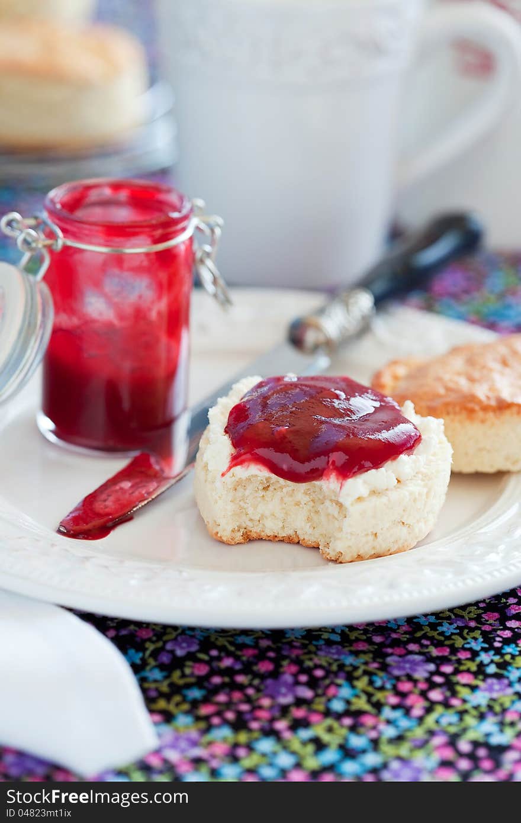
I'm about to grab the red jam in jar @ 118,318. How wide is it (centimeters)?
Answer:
3.6 cm
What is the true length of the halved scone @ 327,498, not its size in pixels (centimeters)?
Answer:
6.2 cm
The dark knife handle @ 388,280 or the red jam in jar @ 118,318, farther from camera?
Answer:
the dark knife handle
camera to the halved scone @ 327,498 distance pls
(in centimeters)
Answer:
40.0 cm
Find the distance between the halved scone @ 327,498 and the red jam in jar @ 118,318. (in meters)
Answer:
0.082 m
